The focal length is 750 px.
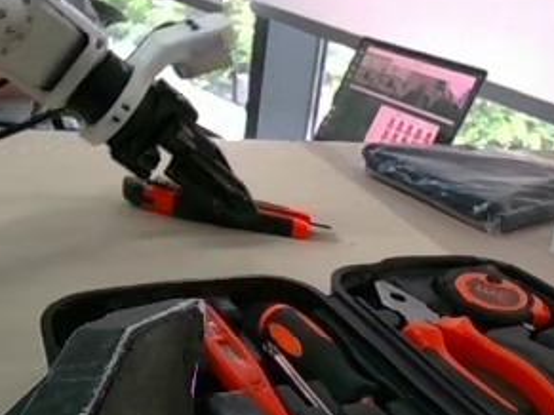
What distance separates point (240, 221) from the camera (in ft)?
1.77

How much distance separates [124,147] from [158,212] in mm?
59

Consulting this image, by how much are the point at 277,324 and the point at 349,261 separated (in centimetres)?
15.9

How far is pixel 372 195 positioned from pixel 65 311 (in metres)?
0.38

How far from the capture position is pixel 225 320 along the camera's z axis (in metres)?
0.37

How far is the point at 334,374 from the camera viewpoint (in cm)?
33.1

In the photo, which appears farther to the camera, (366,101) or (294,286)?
(366,101)

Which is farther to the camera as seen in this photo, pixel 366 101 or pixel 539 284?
pixel 366 101

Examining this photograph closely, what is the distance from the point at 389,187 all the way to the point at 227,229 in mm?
219

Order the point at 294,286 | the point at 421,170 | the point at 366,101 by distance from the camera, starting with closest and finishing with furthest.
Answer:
the point at 294,286
the point at 421,170
the point at 366,101

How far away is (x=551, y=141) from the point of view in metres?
1.06

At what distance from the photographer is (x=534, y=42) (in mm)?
1090

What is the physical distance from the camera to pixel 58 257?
0.45m

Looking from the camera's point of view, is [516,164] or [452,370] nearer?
[452,370]

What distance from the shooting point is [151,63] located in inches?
19.61

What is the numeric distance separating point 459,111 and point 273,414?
2.630 feet

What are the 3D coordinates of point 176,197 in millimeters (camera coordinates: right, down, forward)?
(-67, -6, 537)

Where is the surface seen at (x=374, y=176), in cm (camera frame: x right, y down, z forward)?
(9.5, -3.0, 73.2)

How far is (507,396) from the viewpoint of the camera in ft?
1.08

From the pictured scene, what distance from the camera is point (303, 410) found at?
0.989 ft

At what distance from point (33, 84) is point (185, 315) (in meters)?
0.40

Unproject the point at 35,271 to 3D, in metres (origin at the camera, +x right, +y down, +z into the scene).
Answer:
(-0.130, 0.036, 0.433)

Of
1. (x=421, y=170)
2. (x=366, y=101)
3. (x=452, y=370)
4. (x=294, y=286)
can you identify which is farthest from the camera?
(x=366, y=101)
